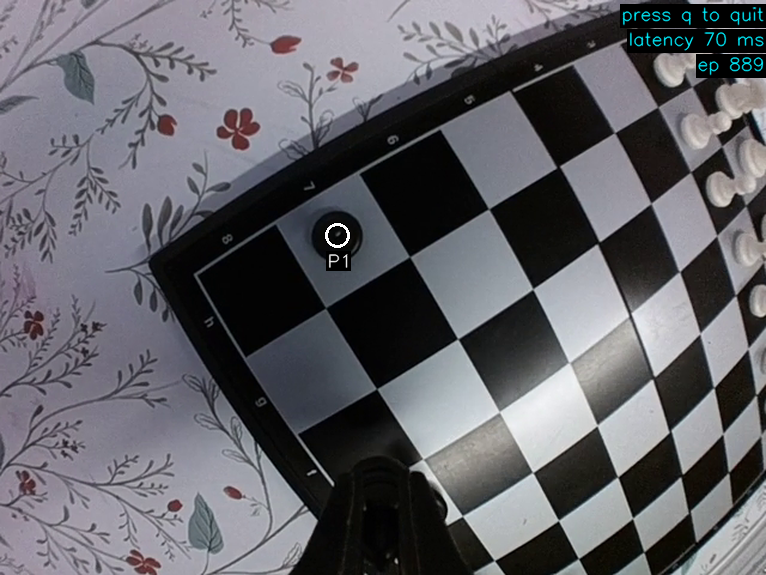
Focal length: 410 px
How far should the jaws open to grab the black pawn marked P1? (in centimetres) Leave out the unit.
1.6
